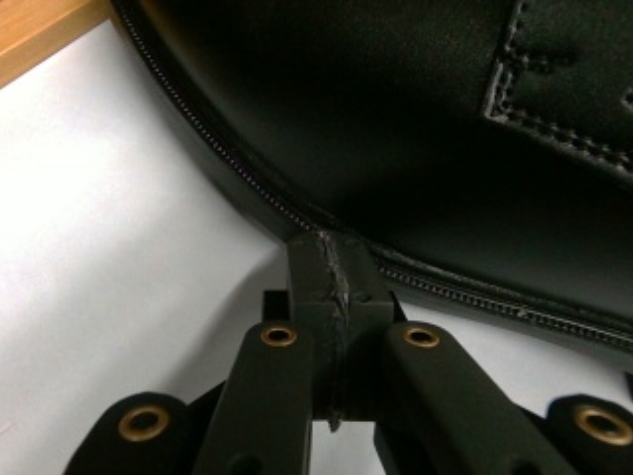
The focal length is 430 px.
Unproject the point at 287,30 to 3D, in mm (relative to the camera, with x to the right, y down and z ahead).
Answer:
(-7, -49, 102)

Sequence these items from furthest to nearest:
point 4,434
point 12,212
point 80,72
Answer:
1. point 80,72
2. point 12,212
3. point 4,434

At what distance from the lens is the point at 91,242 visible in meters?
0.116

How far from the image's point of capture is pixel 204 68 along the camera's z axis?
0.097m

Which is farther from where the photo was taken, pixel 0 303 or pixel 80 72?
pixel 80 72

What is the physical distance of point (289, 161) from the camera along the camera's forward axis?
0.096 meters

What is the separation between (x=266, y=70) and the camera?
0.318 ft

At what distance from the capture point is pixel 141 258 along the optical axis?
117 mm

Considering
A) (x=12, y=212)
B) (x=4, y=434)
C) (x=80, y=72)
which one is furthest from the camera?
(x=80, y=72)

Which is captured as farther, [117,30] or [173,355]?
[117,30]

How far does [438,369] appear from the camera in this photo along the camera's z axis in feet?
0.212

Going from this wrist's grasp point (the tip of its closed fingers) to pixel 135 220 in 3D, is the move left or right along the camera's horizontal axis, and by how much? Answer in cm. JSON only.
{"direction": "left", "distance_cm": 5.4}

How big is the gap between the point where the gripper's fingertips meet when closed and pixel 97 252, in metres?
0.062

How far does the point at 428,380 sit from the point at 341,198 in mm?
46

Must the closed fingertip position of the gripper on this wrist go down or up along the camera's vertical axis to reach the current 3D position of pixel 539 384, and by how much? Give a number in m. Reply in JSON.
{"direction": "down", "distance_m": 0.027}

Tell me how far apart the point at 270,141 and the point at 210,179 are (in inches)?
1.57

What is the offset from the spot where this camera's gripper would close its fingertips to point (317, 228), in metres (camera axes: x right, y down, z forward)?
(-0.001, -0.010, -0.015)

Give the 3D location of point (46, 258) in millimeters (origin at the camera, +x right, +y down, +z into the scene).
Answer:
(-75, 6, 113)

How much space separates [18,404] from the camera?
0.324ft

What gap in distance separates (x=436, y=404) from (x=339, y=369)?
0.024m

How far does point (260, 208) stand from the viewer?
0.103m

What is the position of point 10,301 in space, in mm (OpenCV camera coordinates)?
(-81, 17, 107)

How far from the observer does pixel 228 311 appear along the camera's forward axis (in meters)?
0.115

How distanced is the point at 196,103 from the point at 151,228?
0.040m

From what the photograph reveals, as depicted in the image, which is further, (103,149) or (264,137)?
(103,149)

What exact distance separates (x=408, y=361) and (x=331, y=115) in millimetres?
59
